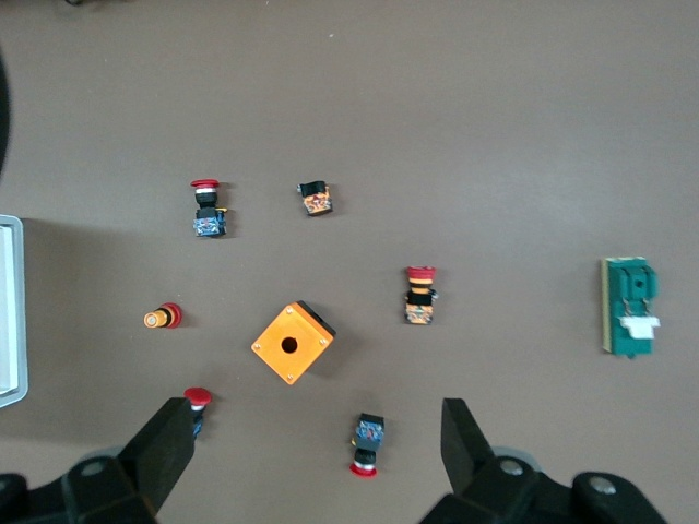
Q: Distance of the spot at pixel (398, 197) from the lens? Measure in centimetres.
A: Roughly 58.1 centimetres.
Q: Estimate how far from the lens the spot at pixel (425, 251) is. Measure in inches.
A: Roughly 22.8 inches from the viewpoint.
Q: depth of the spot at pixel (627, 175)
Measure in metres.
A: It's roughly 0.542 metres from the lens.
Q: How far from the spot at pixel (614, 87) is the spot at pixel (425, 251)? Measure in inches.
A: It comes to 12.6 inches.
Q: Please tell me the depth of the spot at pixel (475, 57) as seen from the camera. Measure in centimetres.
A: 56.1 centimetres from the camera.
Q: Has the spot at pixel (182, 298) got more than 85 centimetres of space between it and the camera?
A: Nope
